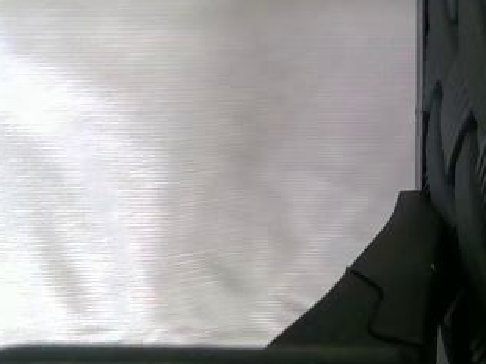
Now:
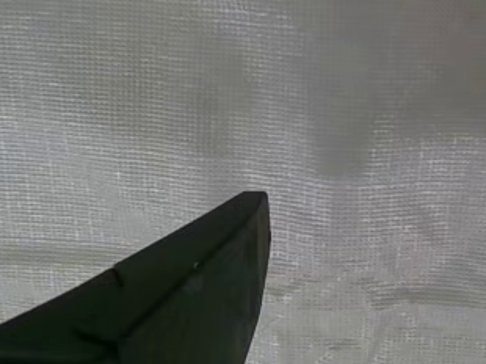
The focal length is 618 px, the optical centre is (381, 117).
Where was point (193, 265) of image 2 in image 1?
on the gripper
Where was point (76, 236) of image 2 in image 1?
out of view
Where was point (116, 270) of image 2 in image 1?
on the gripper
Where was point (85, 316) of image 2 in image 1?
on the gripper
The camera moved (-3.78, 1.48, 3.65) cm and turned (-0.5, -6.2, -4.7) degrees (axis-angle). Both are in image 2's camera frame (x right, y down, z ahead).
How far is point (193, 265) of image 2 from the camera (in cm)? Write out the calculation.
Same point in image 1: it moves with the camera, so can't triangulate
Depth ≈ 7.4 cm
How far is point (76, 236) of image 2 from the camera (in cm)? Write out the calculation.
Same point in image 1: out of view, so can't triangulate
Depth ≈ 12.8 cm
